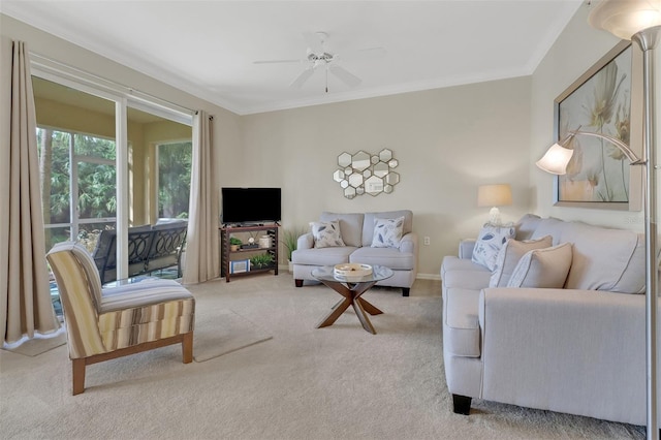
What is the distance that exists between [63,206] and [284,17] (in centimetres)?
267

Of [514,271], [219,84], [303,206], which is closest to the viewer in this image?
[514,271]

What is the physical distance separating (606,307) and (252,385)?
1795 millimetres

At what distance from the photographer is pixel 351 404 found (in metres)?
1.69

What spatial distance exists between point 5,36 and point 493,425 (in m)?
4.12

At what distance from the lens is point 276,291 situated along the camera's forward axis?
387 cm

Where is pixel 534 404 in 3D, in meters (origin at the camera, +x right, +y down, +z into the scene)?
(0.94, 0.85, 1.50)

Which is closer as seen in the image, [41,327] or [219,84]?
[41,327]

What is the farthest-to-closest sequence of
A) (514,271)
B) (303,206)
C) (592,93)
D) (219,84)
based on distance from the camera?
(303,206), (219,84), (592,93), (514,271)

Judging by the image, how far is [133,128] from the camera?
3799 millimetres

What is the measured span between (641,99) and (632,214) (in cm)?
64

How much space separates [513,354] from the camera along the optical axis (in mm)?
1499

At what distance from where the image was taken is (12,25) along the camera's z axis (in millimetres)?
2559

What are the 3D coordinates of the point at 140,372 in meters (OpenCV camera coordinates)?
(-1.18, 0.95, 2.03)

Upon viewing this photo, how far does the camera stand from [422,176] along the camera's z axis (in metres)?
4.44

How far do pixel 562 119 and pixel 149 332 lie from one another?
364cm

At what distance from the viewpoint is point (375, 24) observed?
9.50 ft

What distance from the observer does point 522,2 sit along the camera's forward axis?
2.59 metres

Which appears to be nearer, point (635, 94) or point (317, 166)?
point (635, 94)

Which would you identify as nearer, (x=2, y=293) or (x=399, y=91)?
(x=2, y=293)

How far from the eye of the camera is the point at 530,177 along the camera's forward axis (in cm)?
392

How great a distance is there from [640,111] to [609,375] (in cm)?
144

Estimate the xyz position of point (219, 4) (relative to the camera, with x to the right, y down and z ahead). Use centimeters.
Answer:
(-89, -172, 259)
